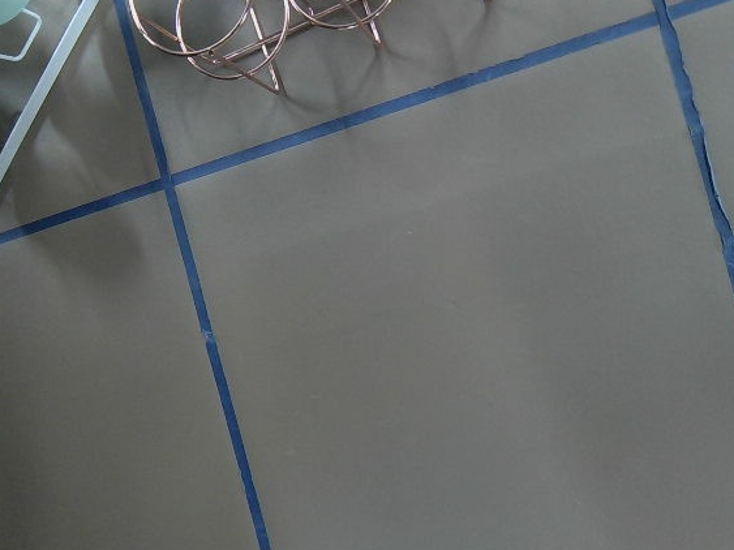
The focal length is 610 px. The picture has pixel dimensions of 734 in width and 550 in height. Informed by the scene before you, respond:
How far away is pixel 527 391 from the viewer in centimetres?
45.4

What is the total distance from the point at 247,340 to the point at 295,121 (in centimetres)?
18.3

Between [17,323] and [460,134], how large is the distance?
431 mm

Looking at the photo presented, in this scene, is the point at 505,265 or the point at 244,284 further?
the point at 244,284

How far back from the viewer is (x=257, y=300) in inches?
19.71

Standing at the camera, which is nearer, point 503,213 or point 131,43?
point 503,213

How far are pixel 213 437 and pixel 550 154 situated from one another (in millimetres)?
356

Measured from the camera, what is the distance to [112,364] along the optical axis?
0.537m

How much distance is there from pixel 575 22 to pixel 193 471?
1.537 ft

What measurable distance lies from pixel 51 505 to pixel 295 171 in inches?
15.07

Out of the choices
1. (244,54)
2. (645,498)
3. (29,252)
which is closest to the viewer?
(645,498)

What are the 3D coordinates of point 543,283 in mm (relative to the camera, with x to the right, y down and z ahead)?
(130, 6, 447)

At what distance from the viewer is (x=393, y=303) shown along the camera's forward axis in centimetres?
47.4

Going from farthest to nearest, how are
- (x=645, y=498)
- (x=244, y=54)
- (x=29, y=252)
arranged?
1. (x=29, y=252)
2. (x=244, y=54)
3. (x=645, y=498)

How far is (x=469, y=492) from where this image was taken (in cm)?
46.8

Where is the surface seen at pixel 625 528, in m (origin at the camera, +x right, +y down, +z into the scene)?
(0.189, 0.185, 0.443)

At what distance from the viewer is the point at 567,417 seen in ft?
1.471

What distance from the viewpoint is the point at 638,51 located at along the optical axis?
0.422 metres

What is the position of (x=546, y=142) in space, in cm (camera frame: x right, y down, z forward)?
(13.1, -9.7, 44.0)

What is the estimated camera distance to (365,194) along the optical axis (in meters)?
0.474

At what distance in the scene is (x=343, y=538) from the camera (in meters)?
0.495

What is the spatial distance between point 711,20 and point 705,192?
0.386 ft
